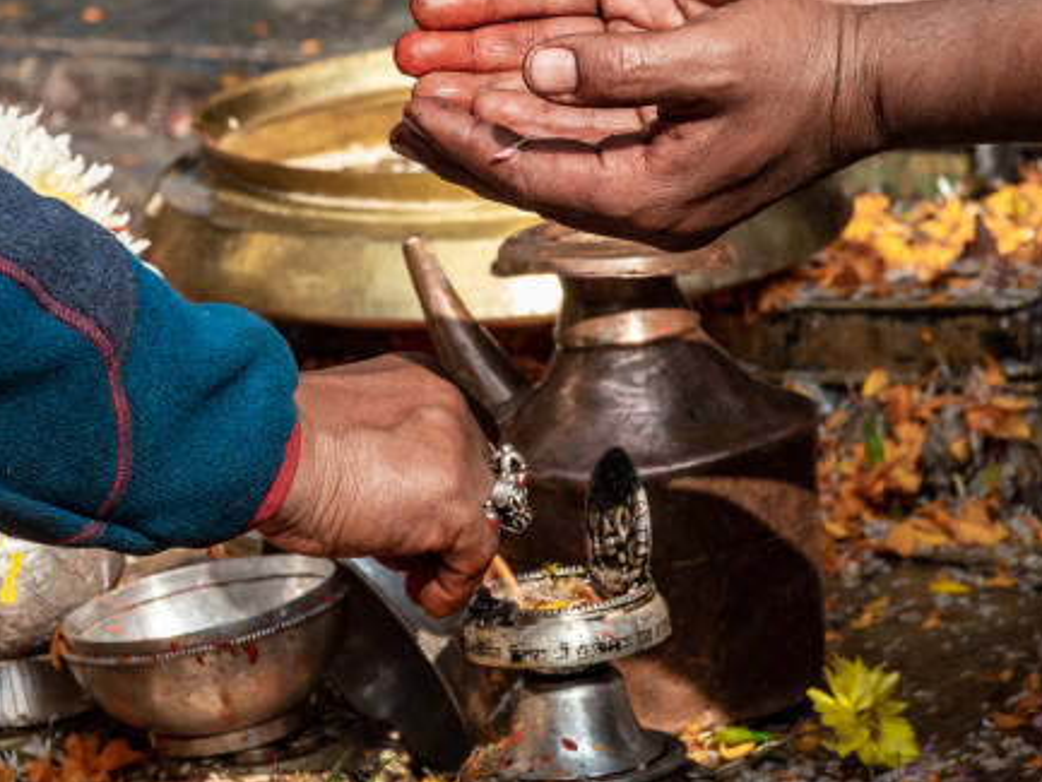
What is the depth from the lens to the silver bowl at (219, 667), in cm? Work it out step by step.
Opposite edges: (57, 644), (346, 595)
Actual size across the view ≈ 38.4 cm
Apparent size = √((346 - 57)² + (644 - 595)²) = 293 px
Focal length ≈ 1870 px
Depth = focal length × actual size / apparent size = 1870 × 38.4 / 293 = 245.1 cm
